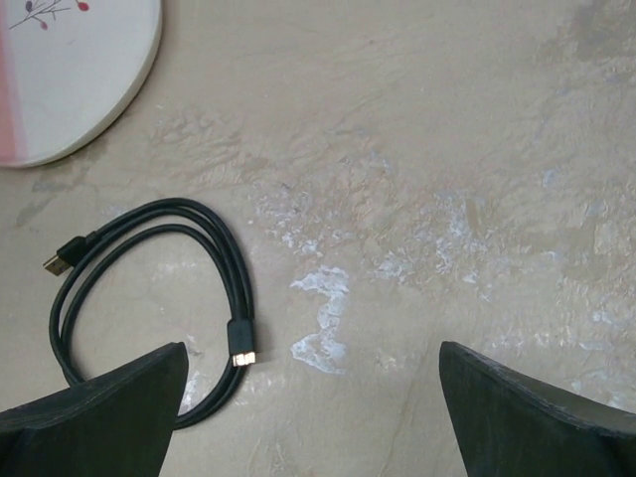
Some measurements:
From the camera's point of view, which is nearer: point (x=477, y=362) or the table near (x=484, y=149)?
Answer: point (x=477, y=362)
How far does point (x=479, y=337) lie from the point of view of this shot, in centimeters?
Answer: 21.8 cm
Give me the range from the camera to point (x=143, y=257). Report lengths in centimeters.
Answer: 28.1 cm
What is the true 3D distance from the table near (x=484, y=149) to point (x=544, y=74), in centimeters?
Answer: 5.6 cm
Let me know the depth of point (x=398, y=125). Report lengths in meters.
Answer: 0.260 m
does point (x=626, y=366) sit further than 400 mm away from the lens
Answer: no
